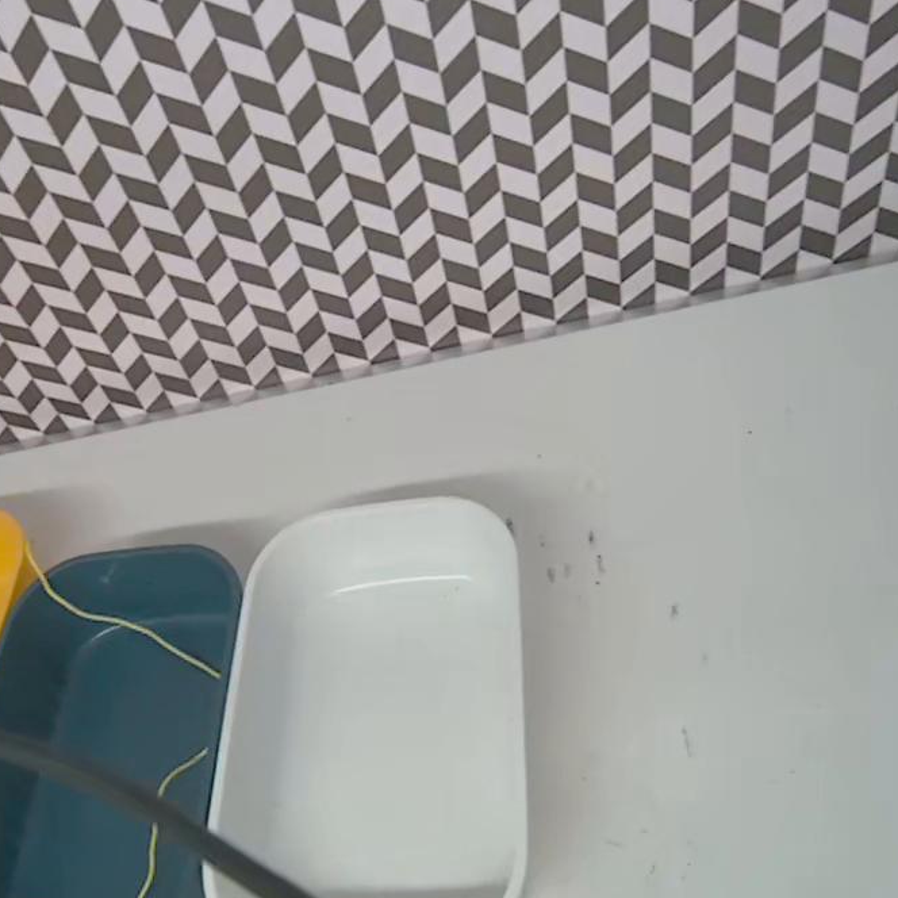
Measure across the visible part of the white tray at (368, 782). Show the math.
Actual span: about 17.2 cm
Edges: (222, 737), (522, 728)
Apparent span = sqrt((522 - 222)^2 + (737 - 728)^2) = 300 px
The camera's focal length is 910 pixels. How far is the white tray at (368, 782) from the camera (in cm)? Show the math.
Distance = focal length * actual span / apparent span = 910 * 17.2 / 300 = 52.2 cm
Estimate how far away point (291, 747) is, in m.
0.557
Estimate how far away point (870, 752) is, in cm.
45.9
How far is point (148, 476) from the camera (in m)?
0.745
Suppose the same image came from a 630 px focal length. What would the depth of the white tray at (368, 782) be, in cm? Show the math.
Distance = focal length * actual span / apparent span = 630 * 17.2 / 300 = 36.1 cm
